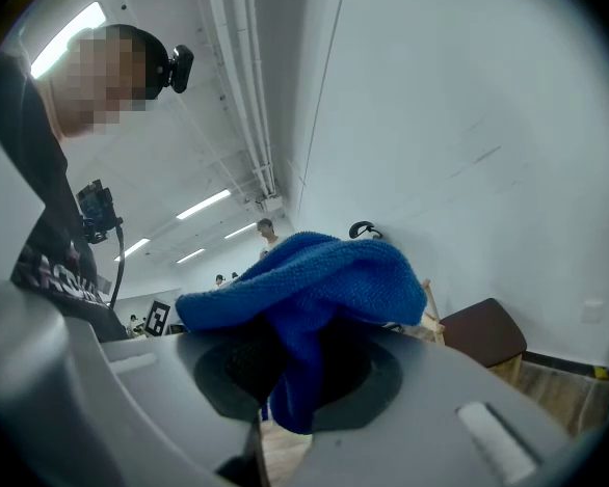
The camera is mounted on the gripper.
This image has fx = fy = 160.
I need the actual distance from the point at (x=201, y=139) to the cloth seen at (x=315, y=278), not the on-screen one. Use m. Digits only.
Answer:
3.285
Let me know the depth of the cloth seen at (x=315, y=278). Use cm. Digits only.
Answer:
7.0
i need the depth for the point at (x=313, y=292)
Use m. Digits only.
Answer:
0.073
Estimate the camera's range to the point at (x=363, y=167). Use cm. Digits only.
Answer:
110.6
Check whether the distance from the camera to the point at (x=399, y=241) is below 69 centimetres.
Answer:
No.
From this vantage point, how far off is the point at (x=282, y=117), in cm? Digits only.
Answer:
198.2
